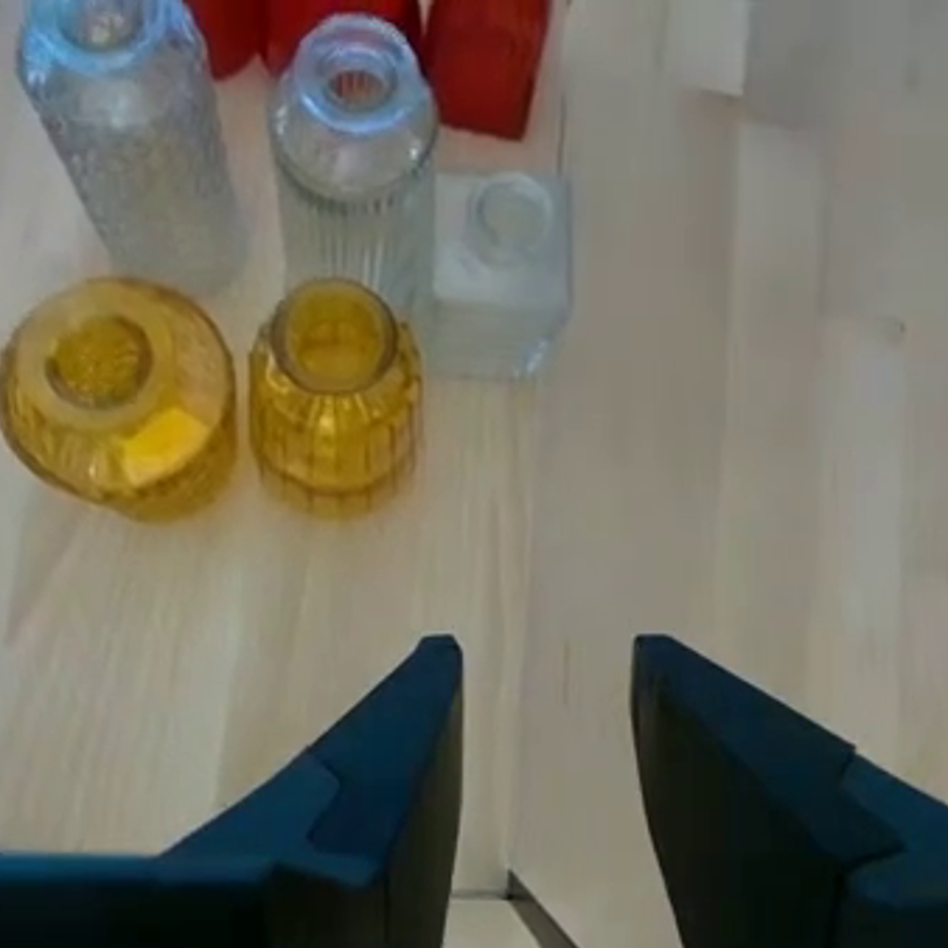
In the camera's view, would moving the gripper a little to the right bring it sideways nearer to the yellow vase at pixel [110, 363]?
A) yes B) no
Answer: B
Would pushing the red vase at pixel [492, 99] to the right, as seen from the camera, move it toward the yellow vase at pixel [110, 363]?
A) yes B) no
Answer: B
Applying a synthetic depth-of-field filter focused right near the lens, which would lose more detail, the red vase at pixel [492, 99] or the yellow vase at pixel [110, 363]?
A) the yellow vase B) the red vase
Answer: B
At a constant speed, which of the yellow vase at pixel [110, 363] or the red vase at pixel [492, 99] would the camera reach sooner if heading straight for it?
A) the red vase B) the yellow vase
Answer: B
